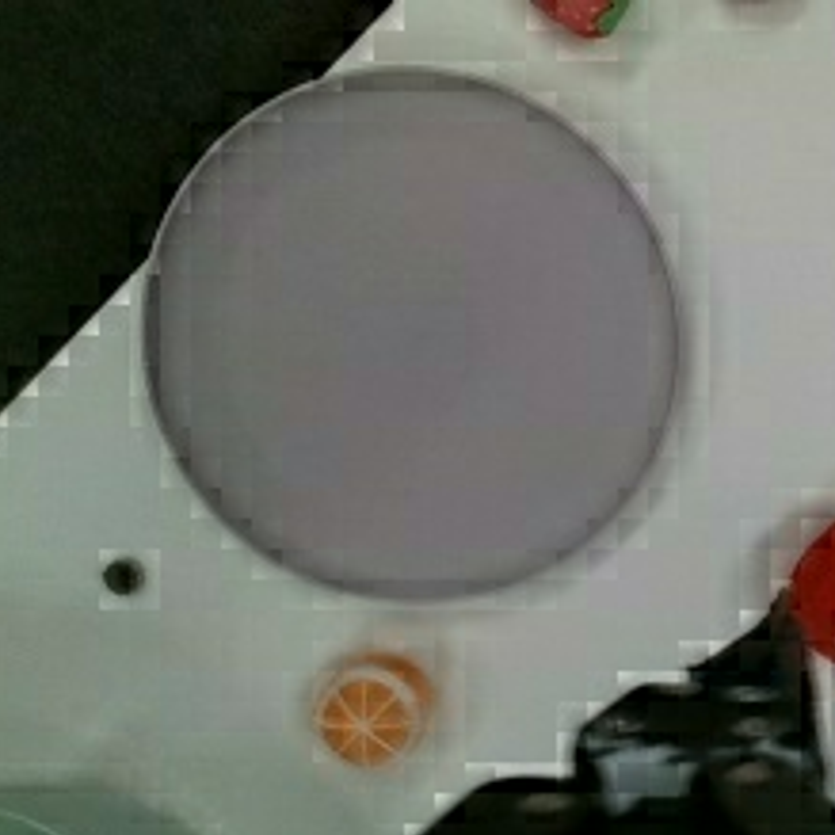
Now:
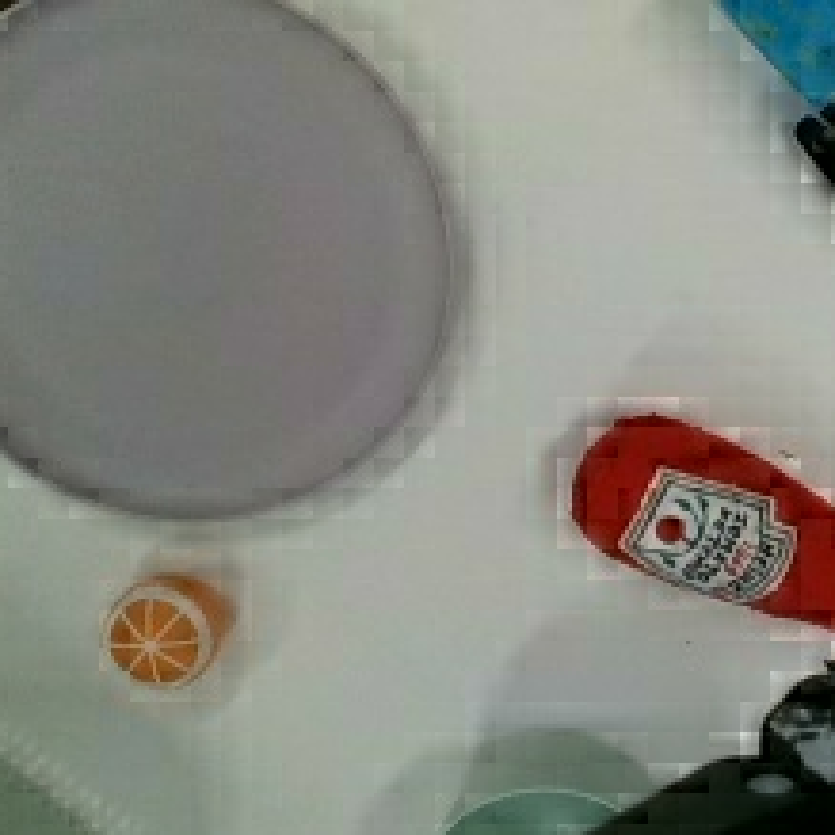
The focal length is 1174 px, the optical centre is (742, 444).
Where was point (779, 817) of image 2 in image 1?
on the gripper
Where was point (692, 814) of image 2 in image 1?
on the gripper
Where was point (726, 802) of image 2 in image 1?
on the gripper
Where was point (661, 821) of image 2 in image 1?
on the gripper
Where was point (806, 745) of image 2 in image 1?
on the gripper
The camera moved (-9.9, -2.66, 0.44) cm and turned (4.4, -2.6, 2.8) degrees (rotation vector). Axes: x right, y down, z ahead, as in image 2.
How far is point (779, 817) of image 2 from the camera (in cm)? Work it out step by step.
In image 1: it moves with the camera, so can't triangulate
Estimated depth ≈ 10.1 cm
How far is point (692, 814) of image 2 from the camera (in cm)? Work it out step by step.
In image 1: it moves with the camera, so can't triangulate
Estimated depth ≈ 10.1 cm
